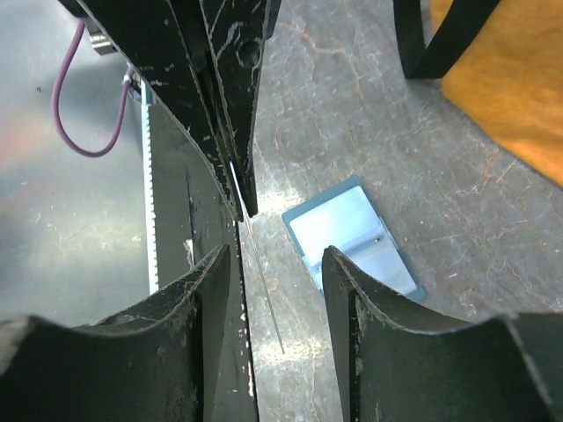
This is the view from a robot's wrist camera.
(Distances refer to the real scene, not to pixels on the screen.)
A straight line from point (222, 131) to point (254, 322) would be 0.329 m long.
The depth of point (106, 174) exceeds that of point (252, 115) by 0.379 m.
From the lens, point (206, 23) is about 0.095 m away.
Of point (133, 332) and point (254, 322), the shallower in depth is point (133, 332).
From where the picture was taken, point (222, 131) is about 0.130 m away.
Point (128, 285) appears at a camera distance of 0.462 m.
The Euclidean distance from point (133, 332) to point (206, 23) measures 0.082 m.
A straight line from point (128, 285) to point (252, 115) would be 0.410 m long.
